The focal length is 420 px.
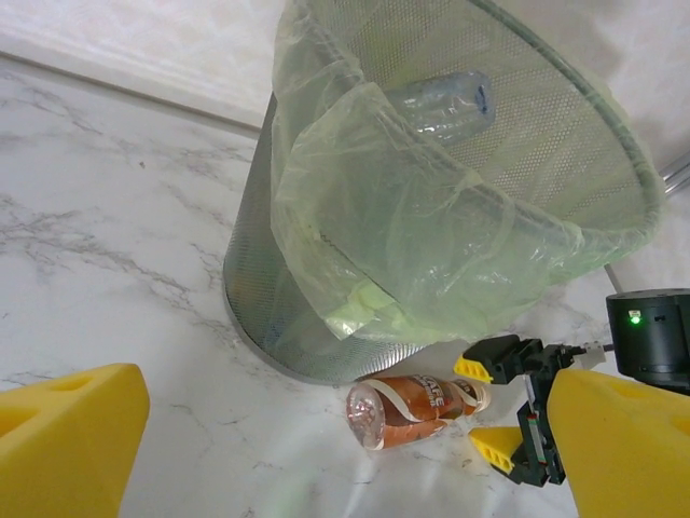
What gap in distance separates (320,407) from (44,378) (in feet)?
0.733

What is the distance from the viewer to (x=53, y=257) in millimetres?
363

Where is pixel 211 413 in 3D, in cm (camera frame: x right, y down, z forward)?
(-11.0, 13.0, 35.0)

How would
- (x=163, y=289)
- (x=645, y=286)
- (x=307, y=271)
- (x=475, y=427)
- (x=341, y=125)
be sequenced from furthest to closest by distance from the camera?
1. (x=645, y=286)
2. (x=475, y=427)
3. (x=163, y=289)
4. (x=307, y=271)
5. (x=341, y=125)

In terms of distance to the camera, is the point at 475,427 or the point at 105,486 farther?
the point at 475,427

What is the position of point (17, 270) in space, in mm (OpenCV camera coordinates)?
(-270, 11, 346)

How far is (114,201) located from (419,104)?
0.308 metres

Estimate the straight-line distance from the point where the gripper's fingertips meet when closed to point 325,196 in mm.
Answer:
100

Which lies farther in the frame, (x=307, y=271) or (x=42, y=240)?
(x=42, y=240)

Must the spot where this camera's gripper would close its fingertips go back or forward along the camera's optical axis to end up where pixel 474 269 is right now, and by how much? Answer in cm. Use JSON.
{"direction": "forward", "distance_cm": 9.5}

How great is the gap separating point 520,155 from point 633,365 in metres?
0.190

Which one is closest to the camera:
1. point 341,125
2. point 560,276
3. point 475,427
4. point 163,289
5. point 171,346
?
point 341,125

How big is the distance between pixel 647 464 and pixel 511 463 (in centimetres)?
36.8

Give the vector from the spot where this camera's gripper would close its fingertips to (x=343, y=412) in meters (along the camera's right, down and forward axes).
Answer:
(-0.001, 0.118, 0.305)

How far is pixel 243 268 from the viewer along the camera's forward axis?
13.62 inches

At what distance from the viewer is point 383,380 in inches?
14.79

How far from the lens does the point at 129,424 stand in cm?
8.9

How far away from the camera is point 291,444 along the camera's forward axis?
363 mm

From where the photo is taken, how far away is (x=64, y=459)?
6.9 cm

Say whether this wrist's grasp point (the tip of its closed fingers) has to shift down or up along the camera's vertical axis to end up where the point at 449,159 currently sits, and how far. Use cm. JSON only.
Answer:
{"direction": "up", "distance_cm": 6.9}

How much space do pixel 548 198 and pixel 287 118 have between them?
0.790 ft

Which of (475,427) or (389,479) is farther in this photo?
(475,427)

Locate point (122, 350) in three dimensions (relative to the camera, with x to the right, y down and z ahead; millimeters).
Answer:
(-183, 77, 347)

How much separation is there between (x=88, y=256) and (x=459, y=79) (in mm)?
352

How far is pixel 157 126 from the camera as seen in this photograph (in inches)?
19.51

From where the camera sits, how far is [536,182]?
35.9 centimetres

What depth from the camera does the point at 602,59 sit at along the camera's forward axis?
53.9 cm
